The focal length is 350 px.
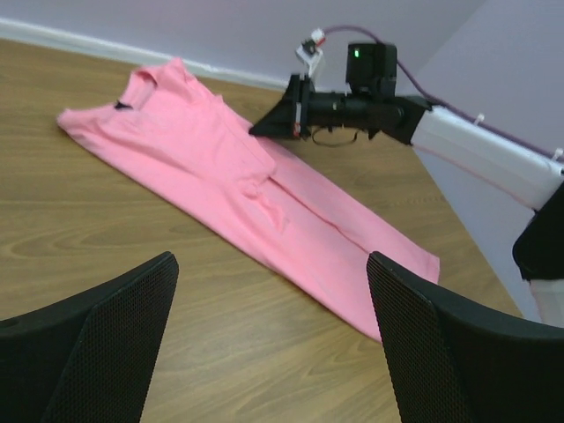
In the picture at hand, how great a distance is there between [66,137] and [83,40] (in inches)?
8.12

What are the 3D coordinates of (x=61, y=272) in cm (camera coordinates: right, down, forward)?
(-21.7, 5.5, 33.2)

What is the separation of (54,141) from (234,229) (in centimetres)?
23.8

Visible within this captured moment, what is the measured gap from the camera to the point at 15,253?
320mm

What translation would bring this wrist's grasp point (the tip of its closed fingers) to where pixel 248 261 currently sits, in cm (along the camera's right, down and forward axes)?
(-4.2, 4.2, 30.1)

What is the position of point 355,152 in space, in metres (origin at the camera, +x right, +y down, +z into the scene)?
(0.153, -0.139, 0.744)

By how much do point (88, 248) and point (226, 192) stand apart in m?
0.191

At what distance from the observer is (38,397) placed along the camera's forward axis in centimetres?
6.7

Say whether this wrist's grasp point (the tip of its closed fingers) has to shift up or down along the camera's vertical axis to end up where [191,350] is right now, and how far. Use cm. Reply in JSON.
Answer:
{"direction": "down", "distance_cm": 12.2}

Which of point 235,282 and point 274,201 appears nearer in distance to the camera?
point 235,282

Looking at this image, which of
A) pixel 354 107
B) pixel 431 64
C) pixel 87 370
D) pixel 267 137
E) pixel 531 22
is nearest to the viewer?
pixel 87 370

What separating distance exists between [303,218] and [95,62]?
0.386 m

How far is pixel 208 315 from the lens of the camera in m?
0.384

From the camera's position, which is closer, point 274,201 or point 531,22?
point 274,201

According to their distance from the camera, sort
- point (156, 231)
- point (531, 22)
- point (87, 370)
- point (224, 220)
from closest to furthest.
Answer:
point (87, 370)
point (156, 231)
point (224, 220)
point (531, 22)

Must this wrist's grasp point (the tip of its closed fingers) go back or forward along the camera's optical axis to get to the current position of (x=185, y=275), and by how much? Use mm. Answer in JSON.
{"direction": "forward", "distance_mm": 246}

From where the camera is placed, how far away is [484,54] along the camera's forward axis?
0.781m

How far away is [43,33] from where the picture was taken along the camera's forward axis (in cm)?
48.9

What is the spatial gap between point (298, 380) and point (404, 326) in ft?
1.090

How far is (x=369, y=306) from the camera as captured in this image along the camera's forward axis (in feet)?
1.701

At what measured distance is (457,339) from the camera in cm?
7.2

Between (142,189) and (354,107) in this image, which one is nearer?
(142,189)

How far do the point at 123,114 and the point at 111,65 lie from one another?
4.13 inches

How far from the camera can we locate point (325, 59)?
0.763 meters

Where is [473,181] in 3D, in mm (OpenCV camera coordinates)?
(446, -83, 808)

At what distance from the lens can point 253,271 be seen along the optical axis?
446mm

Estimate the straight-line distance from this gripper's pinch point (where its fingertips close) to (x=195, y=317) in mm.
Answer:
261
